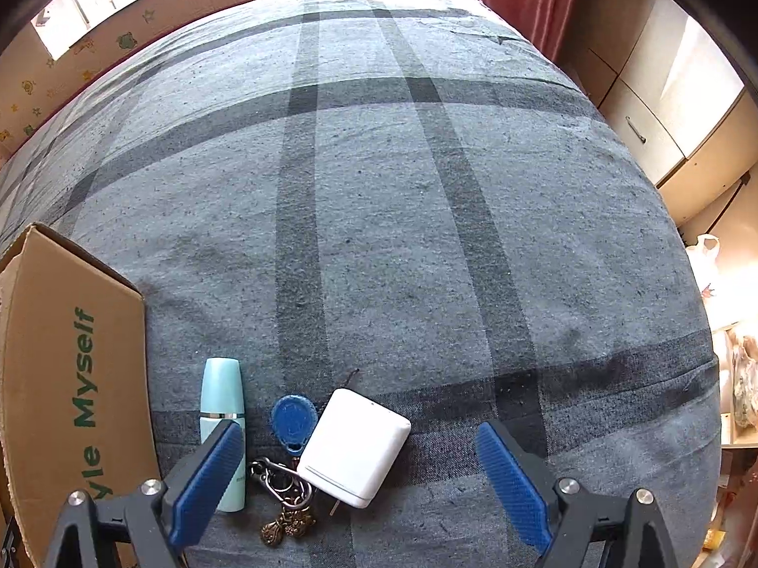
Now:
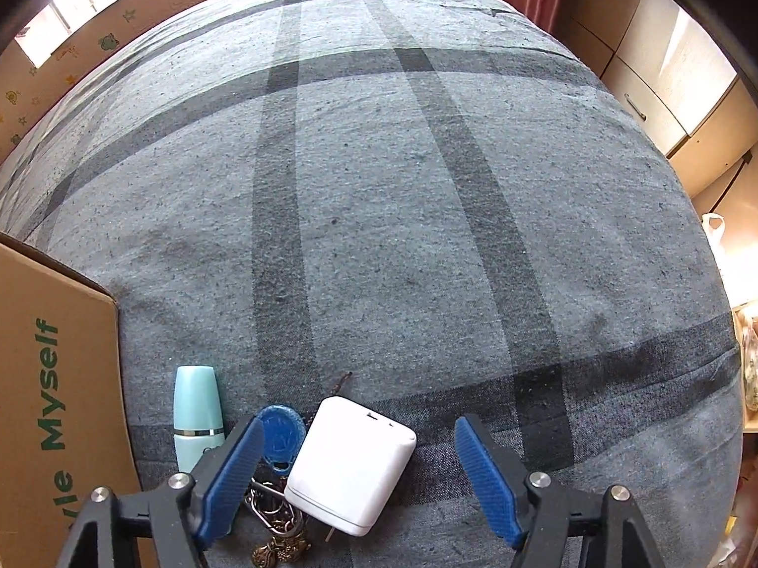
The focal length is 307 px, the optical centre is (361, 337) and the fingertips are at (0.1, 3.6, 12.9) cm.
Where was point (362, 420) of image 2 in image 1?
[366, 410]
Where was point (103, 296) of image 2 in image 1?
[133, 293]
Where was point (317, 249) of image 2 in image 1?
[332, 264]
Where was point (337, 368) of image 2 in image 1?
[347, 365]
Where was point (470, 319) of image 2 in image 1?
[459, 328]
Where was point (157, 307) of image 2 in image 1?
[185, 306]
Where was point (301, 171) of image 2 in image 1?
[319, 194]
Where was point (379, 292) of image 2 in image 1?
[384, 304]
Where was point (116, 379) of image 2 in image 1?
[142, 368]
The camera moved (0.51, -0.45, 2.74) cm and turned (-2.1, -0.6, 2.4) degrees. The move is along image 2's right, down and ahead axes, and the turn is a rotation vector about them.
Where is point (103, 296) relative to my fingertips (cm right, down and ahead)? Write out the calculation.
Match in image 1: (133, 293)
Lens distortion: too large to triangulate
Depth by eye ≈ 14.2 cm
Right of the camera ≈ -16.4 cm
Down from the camera ≈ -2.6 cm
Offset = (right, down, depth) - fingertips = (-16.4, -2.6, 14.2) - (0.1, 3.6, 12.9) = (-16.5, -6.2, 1.3) cm
If I closed now, would that point be between the fingertips? no
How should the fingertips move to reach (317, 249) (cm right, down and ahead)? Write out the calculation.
Match in image 1: (332, 264)
Lens distortion: small
Without the rotation = (332, 264) rotated by (2.1, 0.6, -2.4) degrees = (332, 253)
Shift in x = 332 - 317 = 15 px
Pixels from centre = 332 - 361 = -29 px
Depth = (focal length × move right - pixels from centre × move ahead) / shift = (307 × 0.51 - (-29) × 2.74) / 15 = (156.57 - (-79.46)) / 15 = 236.03 / 15 = 15.7 cm
Right of the camera ≈ -2.4 cm
Down from the camera ≈ -4.6 cm
Offset = (right, down, depth) - fingertips = (-2.4, -4.6, 15.7) - (0.1, 3.6, 12.9) = (-2.5, -8.2, 2.8) cm
If I closed now, would that point be between the fingertips? no
